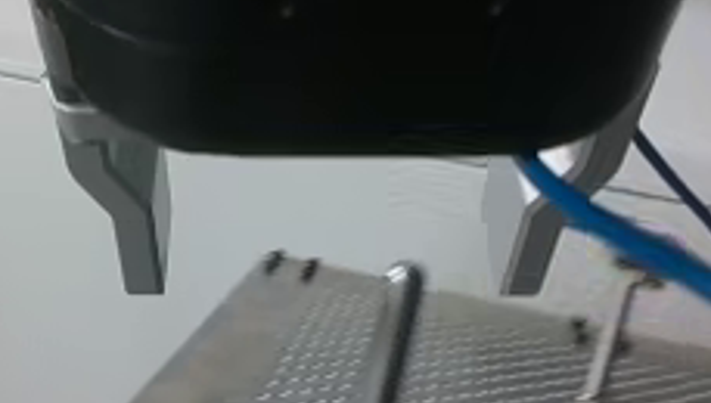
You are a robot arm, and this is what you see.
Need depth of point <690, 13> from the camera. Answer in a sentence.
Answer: Point <690, 13> lies at roughly 136 cm from the camera.
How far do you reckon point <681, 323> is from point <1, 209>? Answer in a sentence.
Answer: Point <681, 323> and point <1, 209> sit about 92 cm from each other.
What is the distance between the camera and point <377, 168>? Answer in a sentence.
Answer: Point <377, 168> appears at a camera distance of 121 cm.
